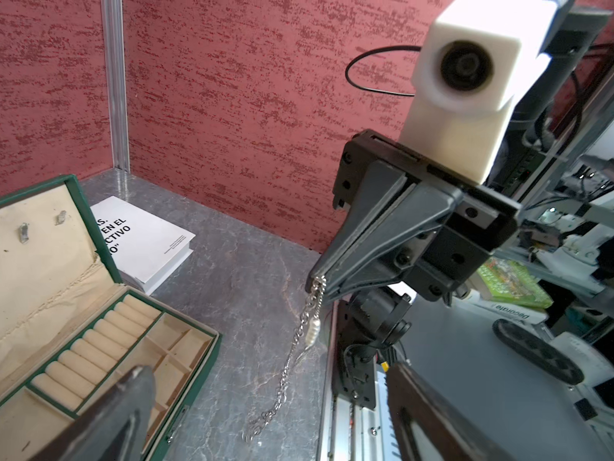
Would the gripper have to move left or right to meet the box at (27, 327)?
Answer:
Left, I think.
fingertips to the box at (27, 327), forward component along the gripper's axis only?
Answer:
Still 15.9 cm.
